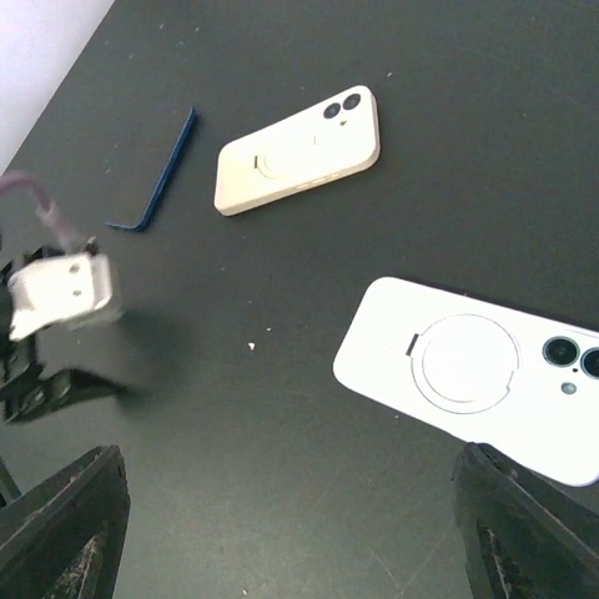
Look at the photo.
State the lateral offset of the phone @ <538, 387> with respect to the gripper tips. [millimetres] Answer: 128 mm to the right
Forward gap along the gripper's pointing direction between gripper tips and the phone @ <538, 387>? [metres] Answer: 0.134 m
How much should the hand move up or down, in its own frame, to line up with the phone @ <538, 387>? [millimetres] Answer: 76 mm down
